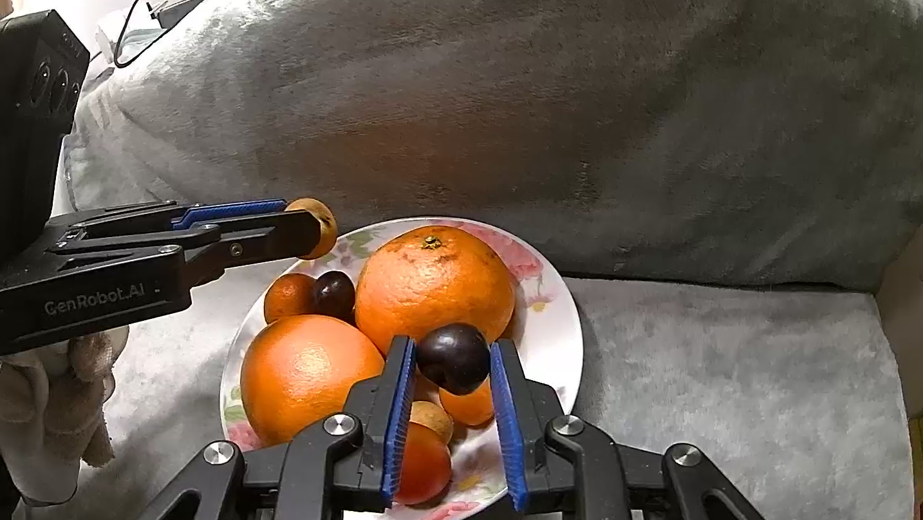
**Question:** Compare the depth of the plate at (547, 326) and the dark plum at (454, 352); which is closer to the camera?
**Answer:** the dark plum

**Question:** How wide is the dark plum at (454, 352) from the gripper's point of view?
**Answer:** 2.3 cm

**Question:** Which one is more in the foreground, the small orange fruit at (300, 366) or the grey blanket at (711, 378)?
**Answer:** the small orange fruit

